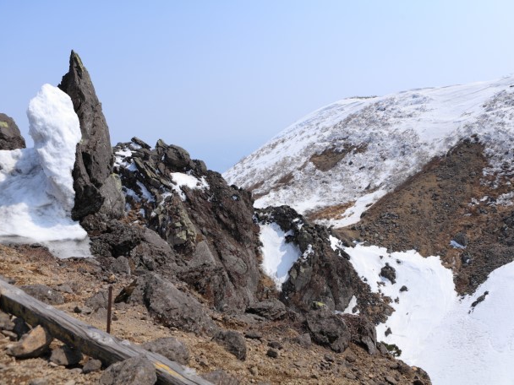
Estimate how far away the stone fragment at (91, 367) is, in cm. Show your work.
Endpoints: (82, 367), (101, 367)
True span ≈ 31.2 cm
Apparent span = 101 − 82 = 19 px
Focal length ≈ 400 px
Depth = focal length × true span / apparent span = 400 × 31.2 / 19 = 656.8 cm
